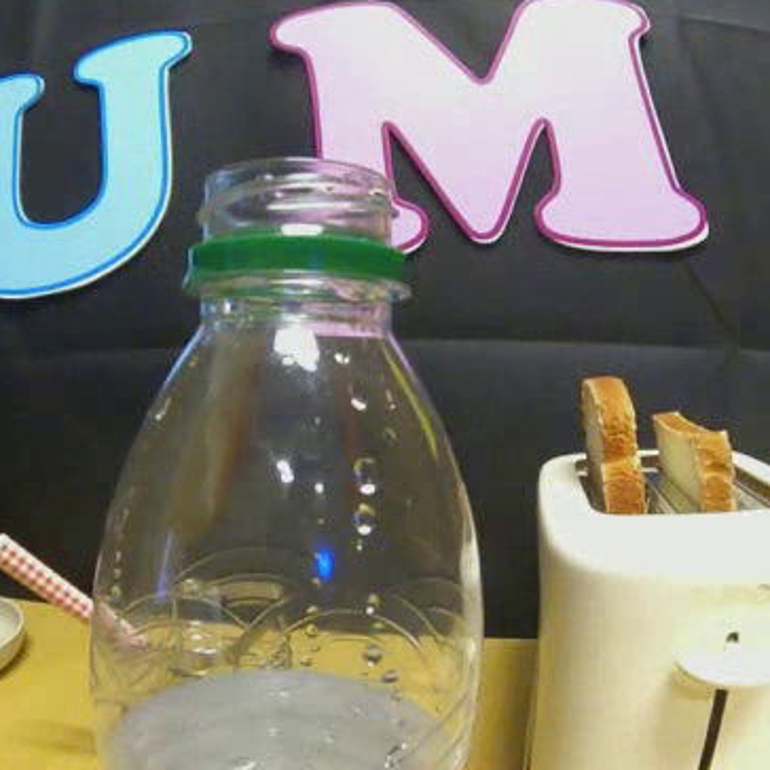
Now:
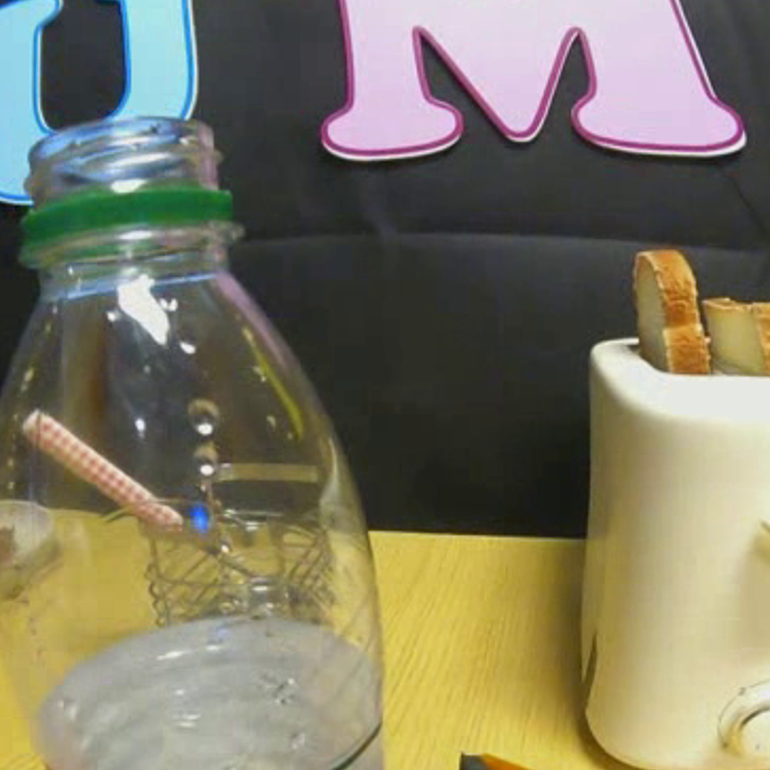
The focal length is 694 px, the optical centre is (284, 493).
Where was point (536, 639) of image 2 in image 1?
[484, 741]
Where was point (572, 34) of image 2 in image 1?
[538, 126]
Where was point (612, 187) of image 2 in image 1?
[573, 287]
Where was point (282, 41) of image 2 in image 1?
[254, 134]
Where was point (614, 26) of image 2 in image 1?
[581, 115]
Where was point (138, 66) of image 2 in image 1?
[114, 158]
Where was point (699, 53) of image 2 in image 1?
[664, 140]
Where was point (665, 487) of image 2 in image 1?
[588, 625]
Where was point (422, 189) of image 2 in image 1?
hidden
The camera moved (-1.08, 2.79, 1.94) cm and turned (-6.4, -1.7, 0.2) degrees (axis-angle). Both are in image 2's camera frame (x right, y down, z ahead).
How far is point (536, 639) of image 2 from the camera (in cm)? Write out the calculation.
Same point in image 1: (484, 741)
Lens distortion: too large to triangulate
Depth by eye ≈ 33.0 cm
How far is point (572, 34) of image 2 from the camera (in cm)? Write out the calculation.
Same point in image 1: (538, 126)
Lens distortion: too large to triangulate
Depth by eye ≈ 38.9 cm
